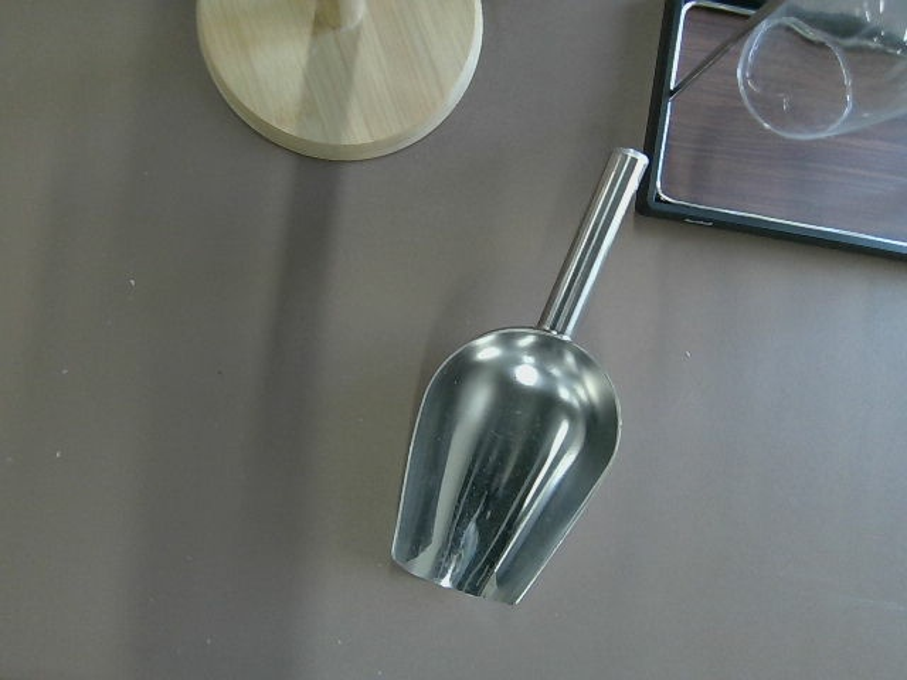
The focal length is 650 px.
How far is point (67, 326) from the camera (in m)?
0.338
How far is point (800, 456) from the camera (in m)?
0.367
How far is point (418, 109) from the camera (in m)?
0.348
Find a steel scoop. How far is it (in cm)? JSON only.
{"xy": [517, 424], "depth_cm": 33.1}
